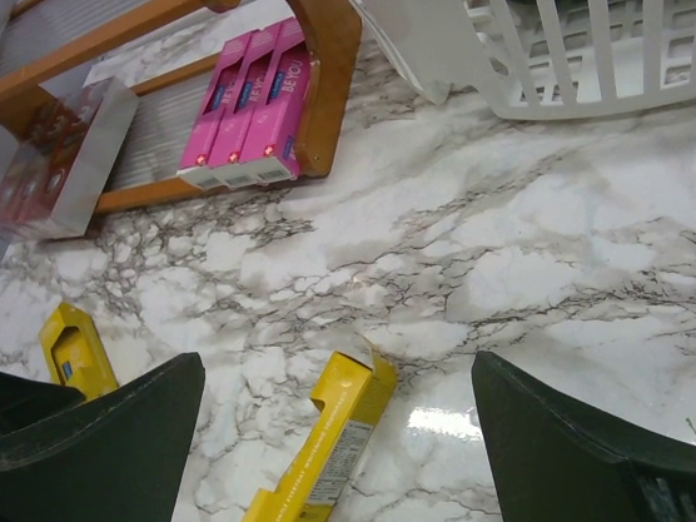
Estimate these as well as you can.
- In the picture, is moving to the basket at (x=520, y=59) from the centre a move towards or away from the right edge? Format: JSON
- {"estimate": "towards"}
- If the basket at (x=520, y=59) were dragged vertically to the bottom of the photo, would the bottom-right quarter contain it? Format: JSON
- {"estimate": "yes"}
